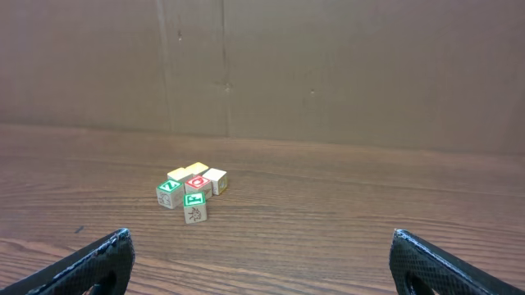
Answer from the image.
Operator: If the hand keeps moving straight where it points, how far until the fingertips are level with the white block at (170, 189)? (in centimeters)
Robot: 26.0 cm ahead.
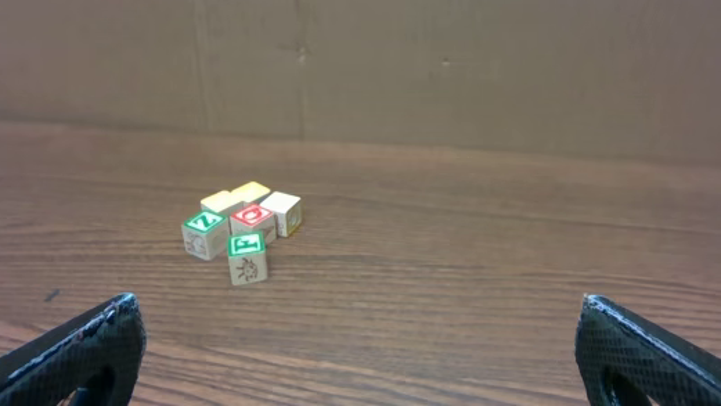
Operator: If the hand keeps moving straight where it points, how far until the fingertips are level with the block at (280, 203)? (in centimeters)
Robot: 30.2 cm ahead.
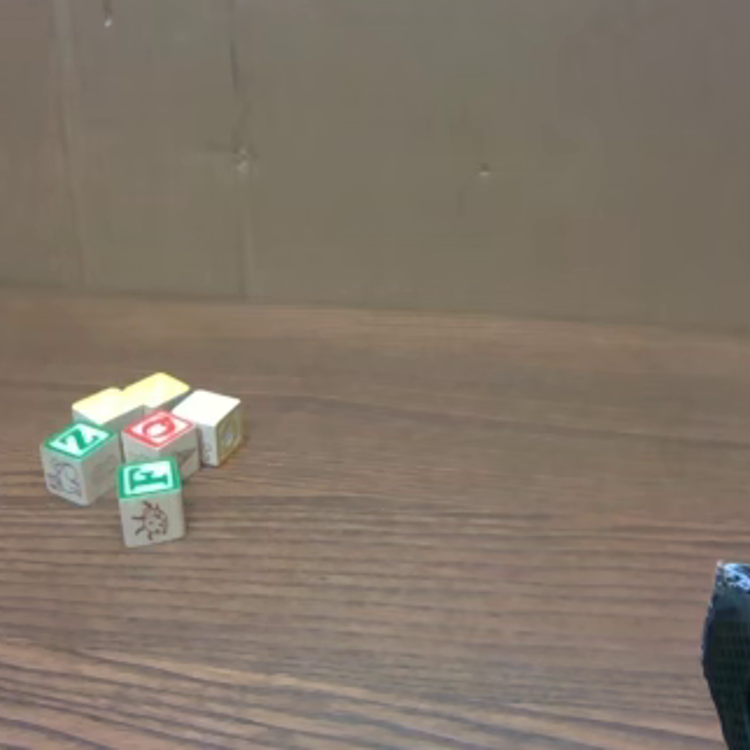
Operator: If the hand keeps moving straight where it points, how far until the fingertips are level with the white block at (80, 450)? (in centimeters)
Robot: 26.0 cm ahead.
